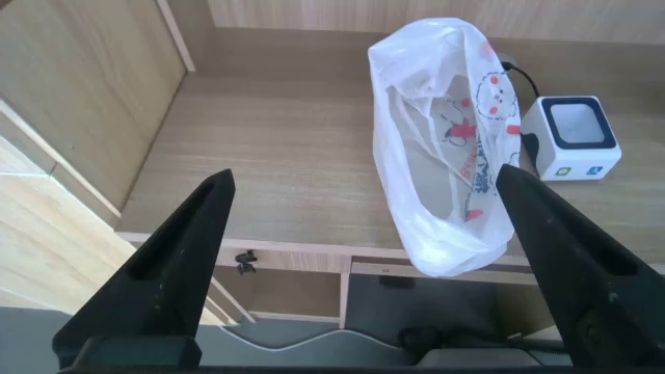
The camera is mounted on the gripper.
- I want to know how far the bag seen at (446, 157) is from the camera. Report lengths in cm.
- 52.1 centimetres
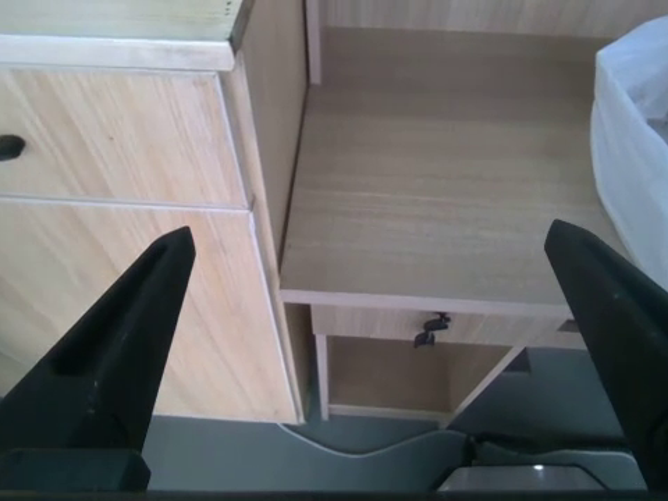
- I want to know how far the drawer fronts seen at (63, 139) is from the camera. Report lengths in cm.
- 32.7 centimetres
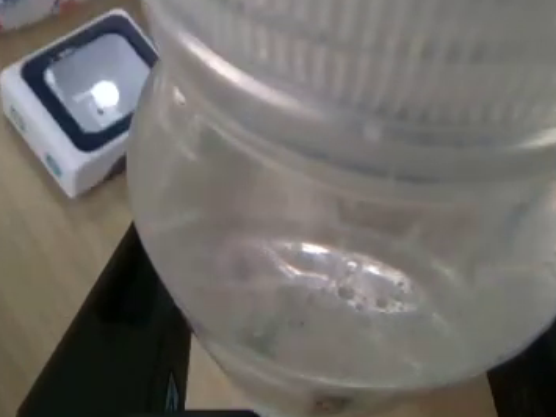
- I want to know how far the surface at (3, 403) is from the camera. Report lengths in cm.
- 34.0 centimetres
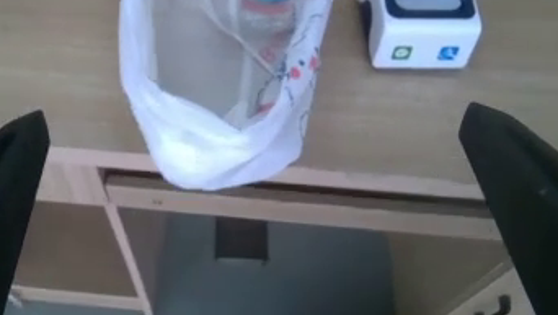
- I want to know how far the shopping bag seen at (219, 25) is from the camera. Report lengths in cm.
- 55.6 centimetres
